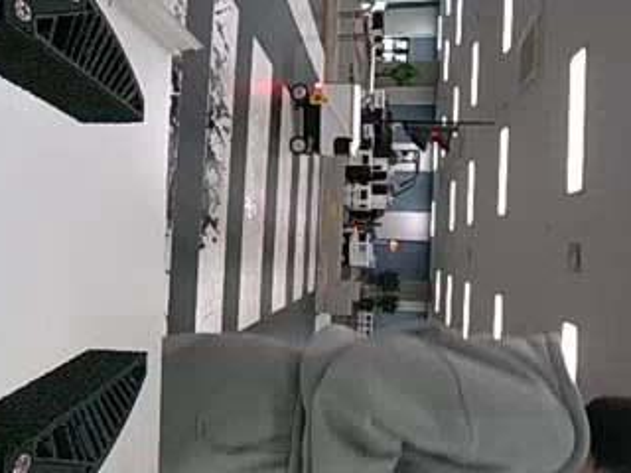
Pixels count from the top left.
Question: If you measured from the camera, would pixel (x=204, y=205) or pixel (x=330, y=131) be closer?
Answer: Pixel (x=204, y=205)

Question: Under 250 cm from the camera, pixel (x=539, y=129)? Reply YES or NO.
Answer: NO

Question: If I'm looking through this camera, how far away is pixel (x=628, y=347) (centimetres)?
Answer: Approximately 291 cm

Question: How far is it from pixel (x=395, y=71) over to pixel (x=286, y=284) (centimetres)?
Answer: Approximately 682 cm

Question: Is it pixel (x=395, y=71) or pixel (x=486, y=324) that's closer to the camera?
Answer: Pixel (x=486, y=324)

